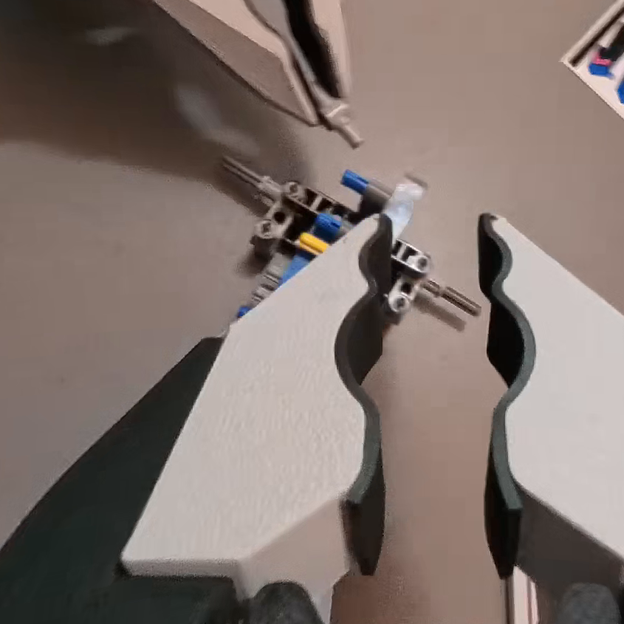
What's the camera's distance to the surface at x=464, y=179? In centimeters, please. Tell me briefly.
Maybe 22.7 cm.
Is the separation between the surface at x=433, y=362 and the camera under 30 cm? (Y/N)
Y
What's the z-distance of the surface at x=466, y=165 from the camera? In centimeters, please. Tell me briefly.
22.8 cm.
Work out whether the surface at x=557, y=379 or the surface at x=458, y=515 is the more distant one. Tell me briefly.
The surface at x=458, y=515.
How much more distant than the surface at x=80, y=467 is the surface at x=620, y=116? In centimeters, please. Tell me briefly.
Around 15.7 cm, I think.
I'm wondering how far the surface at x=464, y=179 is from the surface at x=458, y=515. In centimeters, please. Tell me briefly.
About 12.5 cm.
